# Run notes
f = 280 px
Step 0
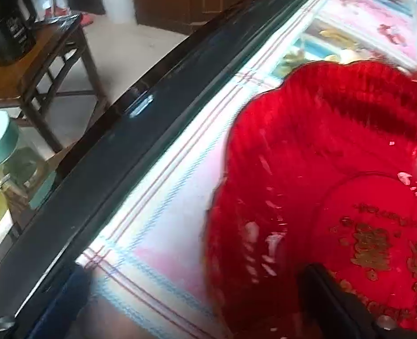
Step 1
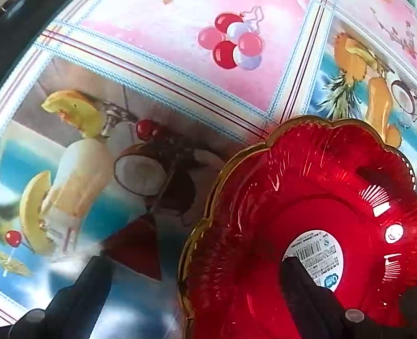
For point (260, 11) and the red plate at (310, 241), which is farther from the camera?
Point (260, 11).

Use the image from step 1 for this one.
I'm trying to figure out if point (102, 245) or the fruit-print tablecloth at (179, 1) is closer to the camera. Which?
Point (102, 245).

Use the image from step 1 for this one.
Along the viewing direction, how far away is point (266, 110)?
Approximately 14.9 cm.

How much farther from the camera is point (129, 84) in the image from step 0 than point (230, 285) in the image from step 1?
110.4 cm.

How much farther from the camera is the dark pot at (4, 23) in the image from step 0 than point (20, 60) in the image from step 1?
42.1 cm.

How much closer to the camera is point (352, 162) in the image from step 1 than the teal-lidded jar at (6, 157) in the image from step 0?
10.9 cm.

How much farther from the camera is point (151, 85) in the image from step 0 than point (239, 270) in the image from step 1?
5.4 cm.

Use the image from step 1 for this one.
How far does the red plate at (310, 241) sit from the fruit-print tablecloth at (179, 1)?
Approximately 16.5 cm.

